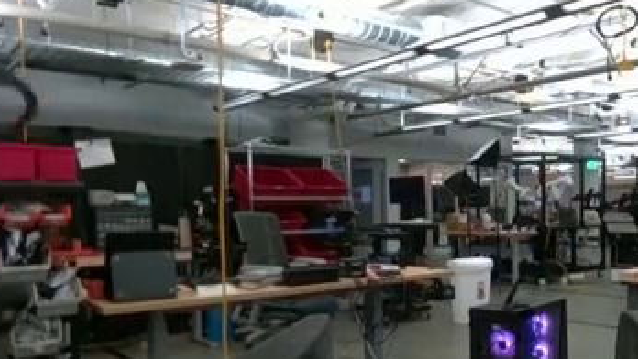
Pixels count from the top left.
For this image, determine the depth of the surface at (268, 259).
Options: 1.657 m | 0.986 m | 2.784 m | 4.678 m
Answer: 2.784 m
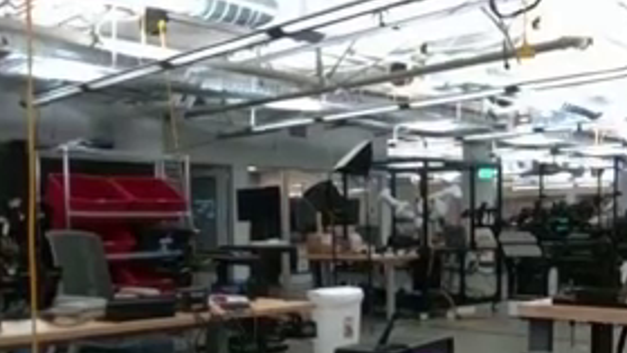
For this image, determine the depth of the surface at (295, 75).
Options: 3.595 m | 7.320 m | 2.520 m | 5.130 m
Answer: 5.130 m
